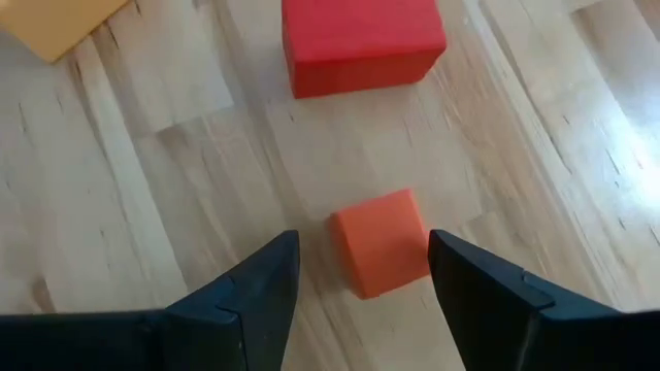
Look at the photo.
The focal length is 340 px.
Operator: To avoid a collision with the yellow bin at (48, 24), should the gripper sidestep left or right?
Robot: right
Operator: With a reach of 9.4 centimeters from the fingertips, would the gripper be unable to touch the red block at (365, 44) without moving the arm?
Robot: no
